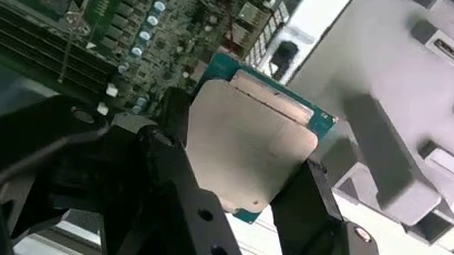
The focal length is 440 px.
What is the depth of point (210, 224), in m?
0.086
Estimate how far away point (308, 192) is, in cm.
14.2
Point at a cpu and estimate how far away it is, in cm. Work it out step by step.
Pixel: (246, 152)
Edge pixels: (189, 109), (293, 172)
Apparent span = sqrt((293 - 189)^2 + (172 - 109)^2) = 122 px
True span: about 4.2 cm
Distance from the camera = focal length * true span / apparent span = 440 * 4.2 / 122 = 15.1 cm
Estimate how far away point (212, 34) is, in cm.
35.1
